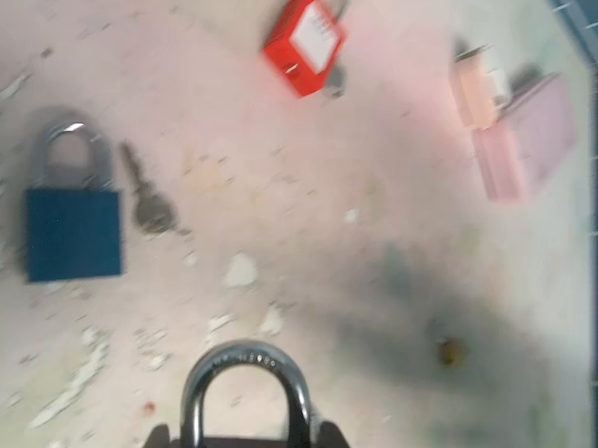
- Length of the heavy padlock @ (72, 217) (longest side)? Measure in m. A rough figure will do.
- roughly 0.07 m
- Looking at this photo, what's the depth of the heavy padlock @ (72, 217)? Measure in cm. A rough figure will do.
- roughly 16 cm
